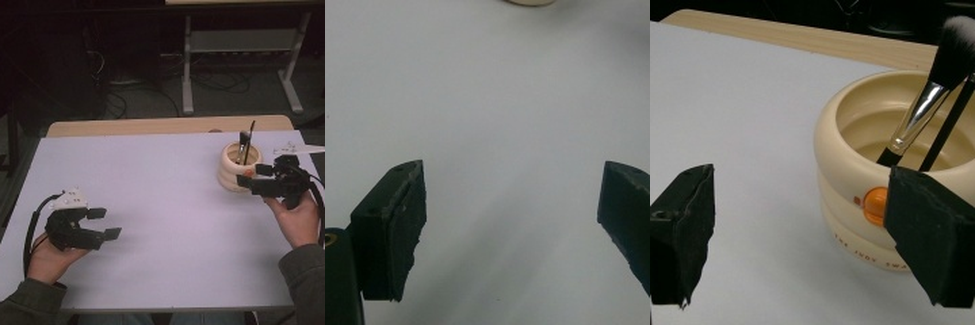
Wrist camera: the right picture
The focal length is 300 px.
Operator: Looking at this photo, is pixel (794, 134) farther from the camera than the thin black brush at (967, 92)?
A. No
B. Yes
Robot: B
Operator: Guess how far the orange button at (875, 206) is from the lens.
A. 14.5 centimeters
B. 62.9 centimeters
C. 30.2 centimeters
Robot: A
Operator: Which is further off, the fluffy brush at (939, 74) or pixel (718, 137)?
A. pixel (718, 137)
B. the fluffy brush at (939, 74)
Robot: A
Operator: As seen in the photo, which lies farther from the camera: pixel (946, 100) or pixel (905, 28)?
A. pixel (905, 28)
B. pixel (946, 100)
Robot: A
